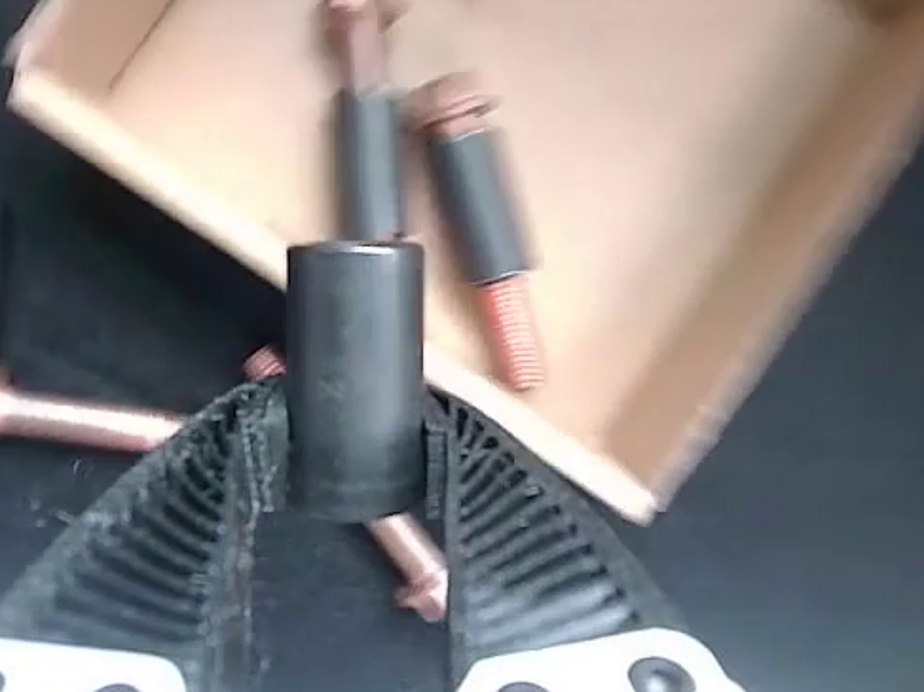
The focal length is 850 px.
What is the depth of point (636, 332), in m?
0.214
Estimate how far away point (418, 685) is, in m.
0.216
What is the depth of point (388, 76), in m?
0.207
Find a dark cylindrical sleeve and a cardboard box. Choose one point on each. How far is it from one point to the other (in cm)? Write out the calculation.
Dark cylindrical sleeve: pixel (353, 327), depth ≈ 11.4 cm
Cardboard box: pixel (716, 23), depth ≈ 21.3 cm
Offset across the image ≈ 11.0 cm
Depth offset = 21.3 - 11.4 = 9.9 cm
Total distance = √(offset across the image² + depth offset²) = √(11.0² + 9.9²) = 14.8 cm
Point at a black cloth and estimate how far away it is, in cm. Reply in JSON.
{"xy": [818, 550], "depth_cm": 22.0}
